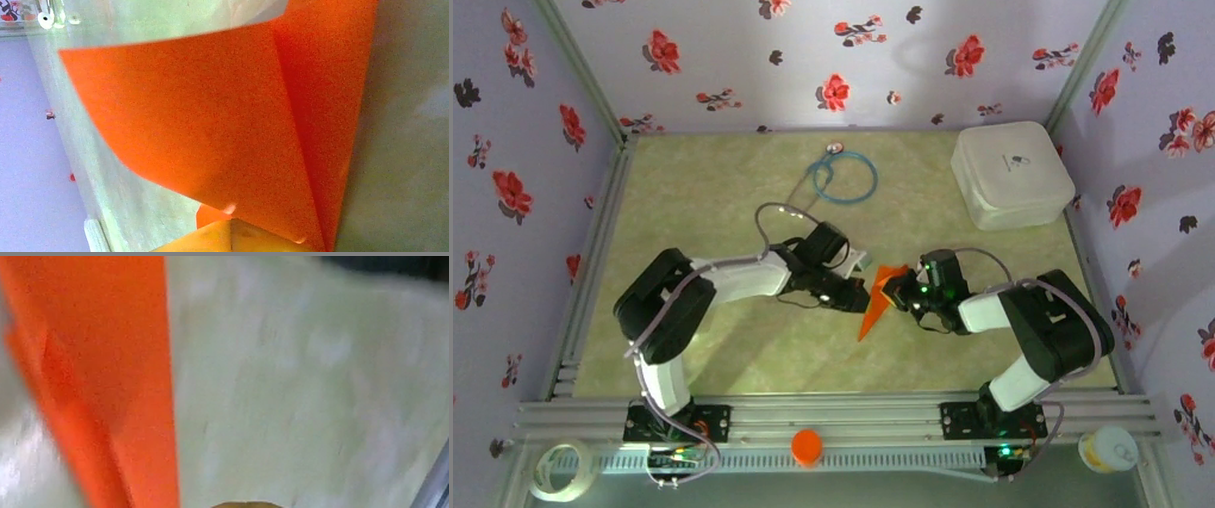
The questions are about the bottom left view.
### Test item: indicate whether the paper located at (84, 295) is located left or right of the gripper.
left

### Where is the paper located at (84, 295) vertically relative to where my hand is pointing, in the wrist camera image (inches)?
up: 0.8

### how far forward must the claw go to be level with the paper located at (84, 295)
(Unit: inches) Digits only.
1.6

